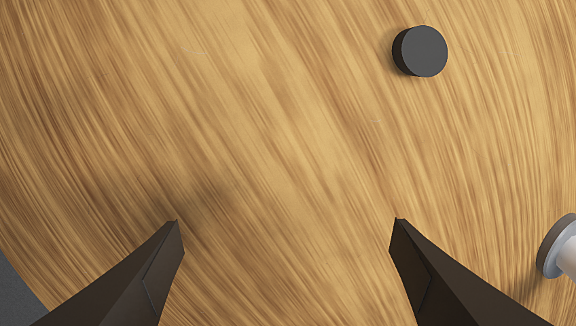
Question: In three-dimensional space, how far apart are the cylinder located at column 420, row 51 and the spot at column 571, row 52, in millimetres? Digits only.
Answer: 203

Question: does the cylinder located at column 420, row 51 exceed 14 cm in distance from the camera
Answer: Yes.

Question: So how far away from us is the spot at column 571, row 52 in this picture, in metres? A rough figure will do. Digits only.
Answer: 0.19

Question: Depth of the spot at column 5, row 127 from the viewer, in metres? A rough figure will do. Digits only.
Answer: 0.22

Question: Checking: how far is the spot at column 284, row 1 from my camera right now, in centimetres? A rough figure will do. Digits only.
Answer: 19

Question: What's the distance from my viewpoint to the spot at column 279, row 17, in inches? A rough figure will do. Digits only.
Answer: 8

